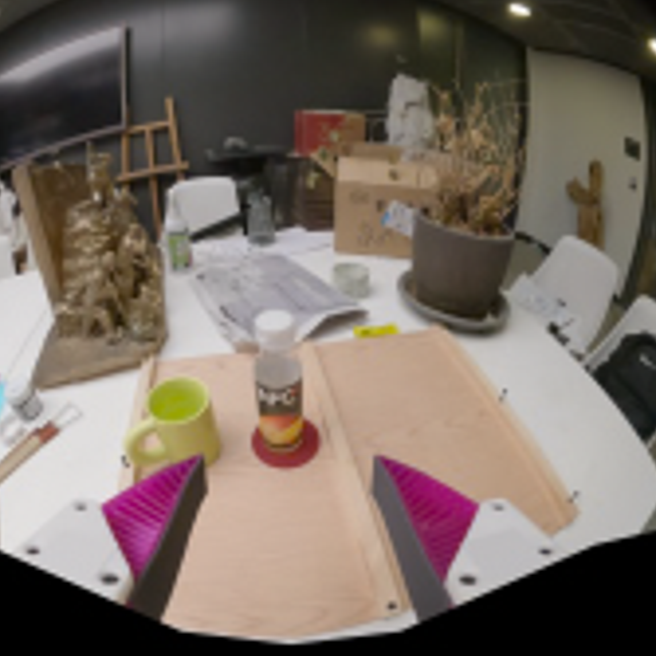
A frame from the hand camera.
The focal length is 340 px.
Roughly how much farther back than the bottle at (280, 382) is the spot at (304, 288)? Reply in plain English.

Behind the bottle at (280, 382), at a greater camera distance, sits the spot at (304, 288), by 1.3 feet.

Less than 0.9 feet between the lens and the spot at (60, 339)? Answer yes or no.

No

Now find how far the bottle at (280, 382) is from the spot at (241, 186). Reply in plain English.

A string stretched from the spot at (241, 186) to the bottle at (280, 382) would measure 6.3 feet.

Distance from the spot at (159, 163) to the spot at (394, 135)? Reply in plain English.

Taking depth into account, the spot at (394, 135) and the spot at (159, 163) are 5.4 feet apart.

